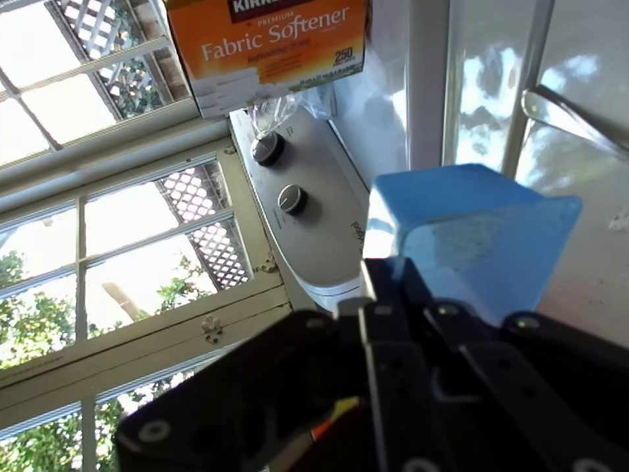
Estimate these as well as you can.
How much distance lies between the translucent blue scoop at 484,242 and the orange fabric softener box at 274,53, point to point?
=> Roughly 14.6 in in a straight line.
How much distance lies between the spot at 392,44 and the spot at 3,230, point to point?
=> Roughly 56.7 in in a straight line.
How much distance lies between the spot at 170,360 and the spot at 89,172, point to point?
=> Roughly 28.4 in in a straight line.
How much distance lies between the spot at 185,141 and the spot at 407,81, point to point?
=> Roughly 44.5 in in a straight line.
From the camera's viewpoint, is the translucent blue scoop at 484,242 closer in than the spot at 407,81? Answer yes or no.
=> Yes.
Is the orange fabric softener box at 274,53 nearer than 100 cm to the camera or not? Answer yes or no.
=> Yes.
